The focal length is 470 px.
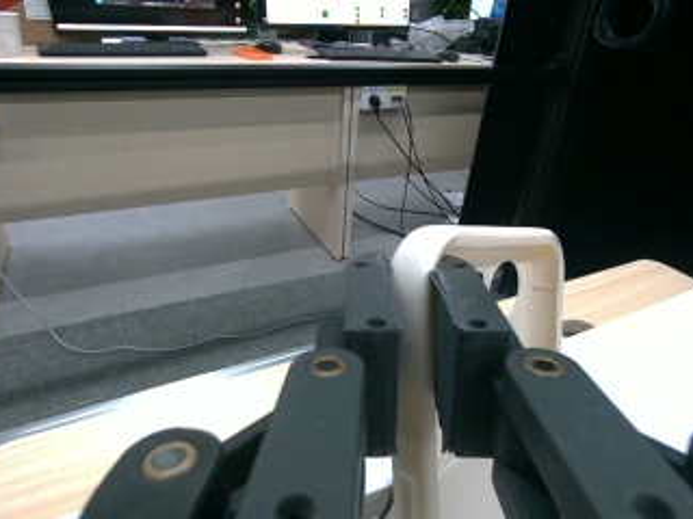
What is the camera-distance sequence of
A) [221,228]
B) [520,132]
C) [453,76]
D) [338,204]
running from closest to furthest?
1. [453,76]
2. [520,132]
3. [338,204]
4. [221,228]

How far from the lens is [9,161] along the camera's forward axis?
4.134 feet

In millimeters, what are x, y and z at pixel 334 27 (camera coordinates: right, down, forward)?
(-44, -899, 1804)

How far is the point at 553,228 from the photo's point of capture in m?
1.46

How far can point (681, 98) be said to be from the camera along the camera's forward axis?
104.1 cm

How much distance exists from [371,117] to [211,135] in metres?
0.53

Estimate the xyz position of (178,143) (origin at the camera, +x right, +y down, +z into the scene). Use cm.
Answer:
(-49.5, -34.4, 140.5)

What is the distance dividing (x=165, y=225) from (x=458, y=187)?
1254 millimetres

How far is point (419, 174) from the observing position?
1614 mm

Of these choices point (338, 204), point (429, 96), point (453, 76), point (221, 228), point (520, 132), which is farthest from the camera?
point (221, 228)

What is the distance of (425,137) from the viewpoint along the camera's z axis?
5.620ft

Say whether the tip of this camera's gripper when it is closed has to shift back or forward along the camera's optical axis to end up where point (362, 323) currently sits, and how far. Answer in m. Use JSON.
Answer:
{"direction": "back", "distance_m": 0.032}

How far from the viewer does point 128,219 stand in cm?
208.4

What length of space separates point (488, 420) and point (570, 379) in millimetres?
18

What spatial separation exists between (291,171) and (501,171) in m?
0.69

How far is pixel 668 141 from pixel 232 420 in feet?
3.89

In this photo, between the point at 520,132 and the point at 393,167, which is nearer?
the point at 520,132

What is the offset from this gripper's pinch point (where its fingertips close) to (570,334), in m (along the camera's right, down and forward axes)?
(0.227, 0.074, 0.383)

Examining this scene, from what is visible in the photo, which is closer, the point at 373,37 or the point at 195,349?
the point at 195,349

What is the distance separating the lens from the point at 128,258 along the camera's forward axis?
1.82 meters

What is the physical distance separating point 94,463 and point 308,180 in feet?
4.48

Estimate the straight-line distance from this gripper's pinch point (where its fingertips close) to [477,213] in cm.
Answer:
153.7

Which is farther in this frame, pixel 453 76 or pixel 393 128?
pixel 393 128

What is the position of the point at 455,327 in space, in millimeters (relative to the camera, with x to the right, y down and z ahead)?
(18, 11, 77)

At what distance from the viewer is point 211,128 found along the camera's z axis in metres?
1.42

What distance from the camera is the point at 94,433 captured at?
37.0 centimetres

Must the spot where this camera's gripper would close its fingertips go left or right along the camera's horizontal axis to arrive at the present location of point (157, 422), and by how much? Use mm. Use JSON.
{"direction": "left", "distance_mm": 167}
